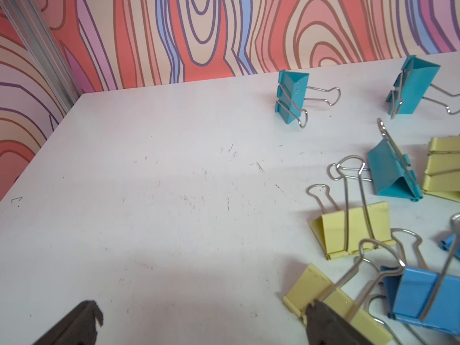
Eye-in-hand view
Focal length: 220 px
Sorting the image centre and the yellow clip at x=457, y=153 by x descending, which comes first, the object or the centre?
(a) the centre (b) the object
(b)
Would taping a card over the left half of the image leave the yellow clip at x=457, y=153 mostly uncovered?
(a) no (b) yes
(b)
